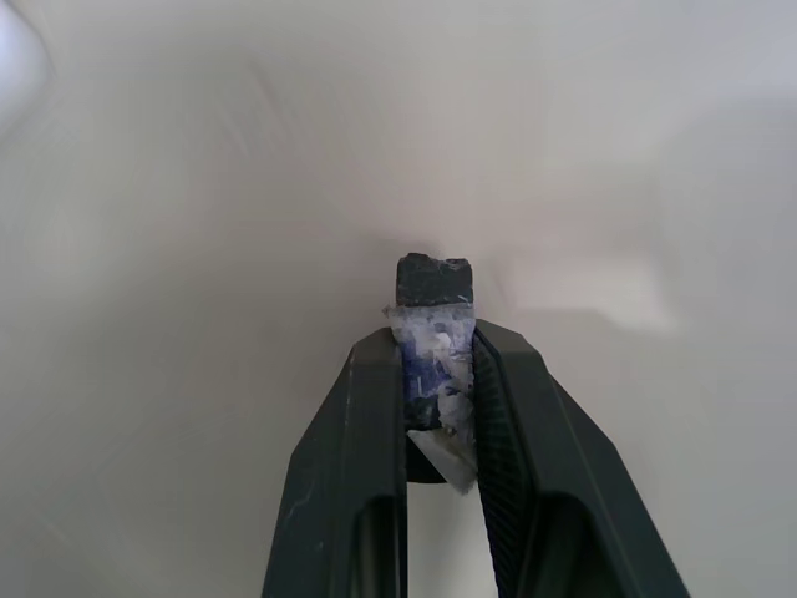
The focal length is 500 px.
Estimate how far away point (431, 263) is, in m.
0.091
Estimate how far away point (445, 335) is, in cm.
8.5
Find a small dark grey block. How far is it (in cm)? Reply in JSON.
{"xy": [435, 280], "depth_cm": 9.0}
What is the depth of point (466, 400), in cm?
8.4
